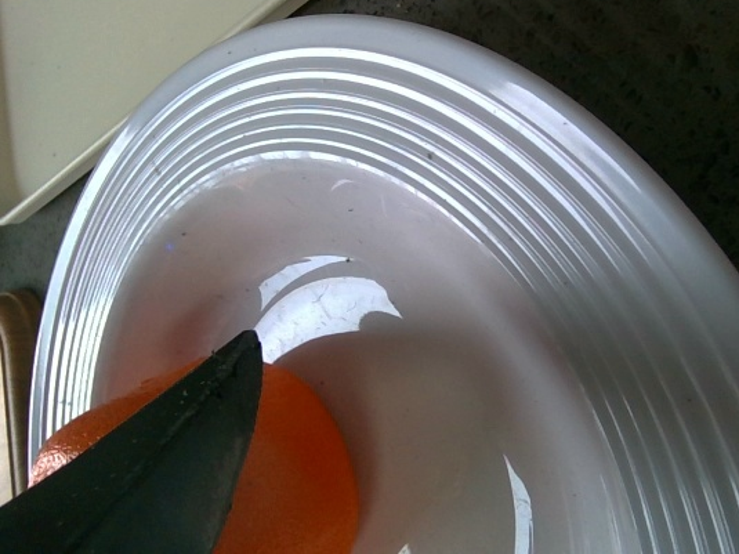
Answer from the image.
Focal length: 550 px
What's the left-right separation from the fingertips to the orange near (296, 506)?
3.9 cm to the left
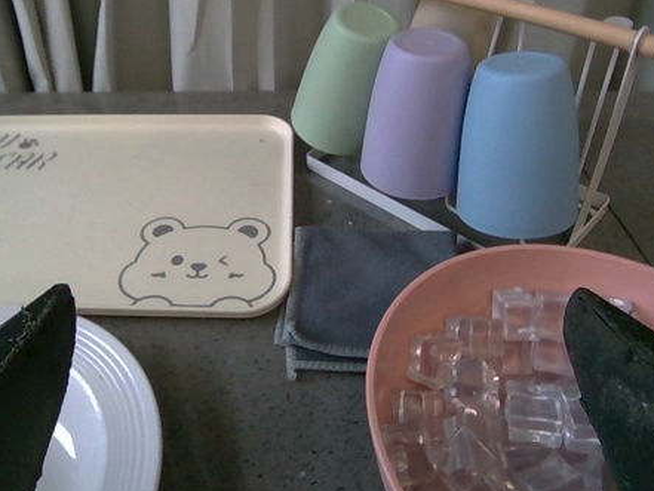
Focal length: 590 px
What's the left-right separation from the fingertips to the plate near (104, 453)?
9.3 cm to the left
